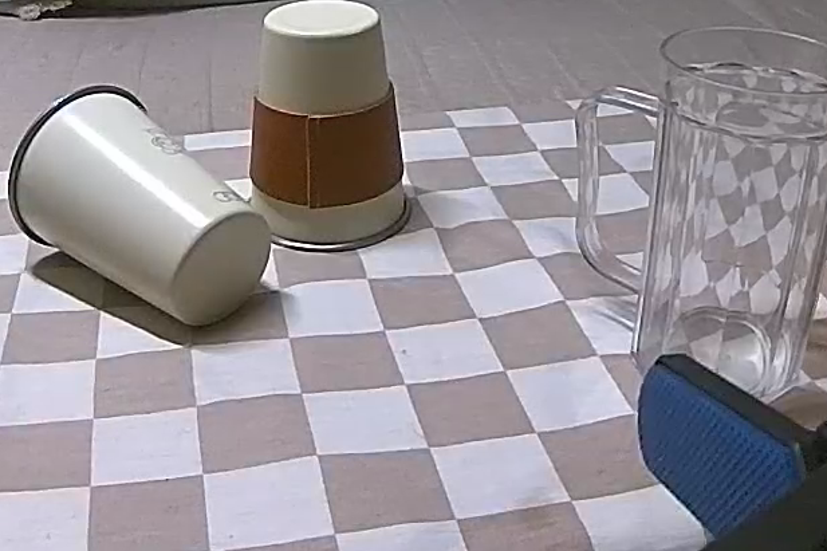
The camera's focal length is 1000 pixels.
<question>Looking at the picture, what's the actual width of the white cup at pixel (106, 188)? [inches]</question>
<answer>2.5 inches</answer>
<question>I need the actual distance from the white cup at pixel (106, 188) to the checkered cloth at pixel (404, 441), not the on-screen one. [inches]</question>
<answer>6.6 inches</answer>
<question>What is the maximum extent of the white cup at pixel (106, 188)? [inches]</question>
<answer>4.9 inches</answer>
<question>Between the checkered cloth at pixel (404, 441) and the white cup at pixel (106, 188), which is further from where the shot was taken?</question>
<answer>the white cup</answer>
